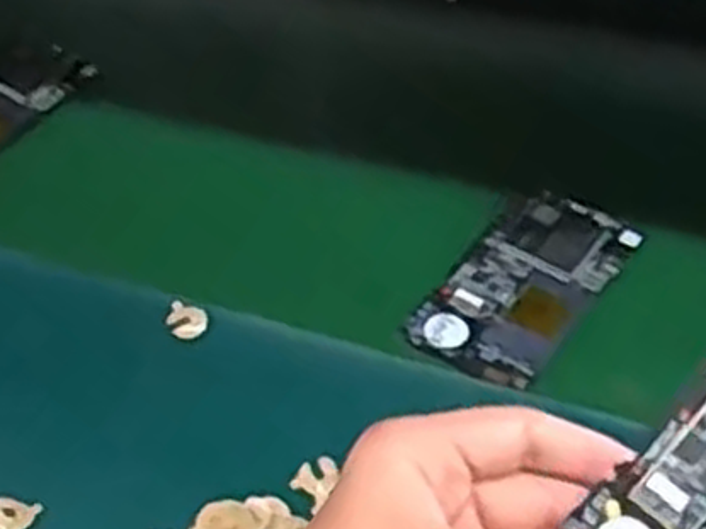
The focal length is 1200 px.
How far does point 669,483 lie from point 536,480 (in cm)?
4.2

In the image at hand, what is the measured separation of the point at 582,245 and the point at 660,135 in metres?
0.355

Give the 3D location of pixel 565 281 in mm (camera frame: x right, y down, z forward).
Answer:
(103, 9, 599)

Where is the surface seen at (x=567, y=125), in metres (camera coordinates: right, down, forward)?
(0.157, -0.103, 0.913)

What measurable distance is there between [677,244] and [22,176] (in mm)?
363

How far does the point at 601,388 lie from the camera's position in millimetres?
574

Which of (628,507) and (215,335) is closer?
(628,507)

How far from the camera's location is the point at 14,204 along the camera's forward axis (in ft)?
2.283

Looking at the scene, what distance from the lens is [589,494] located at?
0.400 m

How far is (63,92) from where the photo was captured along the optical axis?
690 mm

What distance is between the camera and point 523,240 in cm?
60.9

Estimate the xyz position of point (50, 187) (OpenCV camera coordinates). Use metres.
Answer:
(-0.183, -0.046, 0.710)

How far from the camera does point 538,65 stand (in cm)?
87.8

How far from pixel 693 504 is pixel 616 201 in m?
0.582

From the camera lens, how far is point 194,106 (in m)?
0.864

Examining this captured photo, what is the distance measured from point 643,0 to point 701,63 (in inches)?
2.80

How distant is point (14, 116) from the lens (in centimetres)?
66.7

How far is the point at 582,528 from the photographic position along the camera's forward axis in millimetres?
396

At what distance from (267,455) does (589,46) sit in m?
0.480
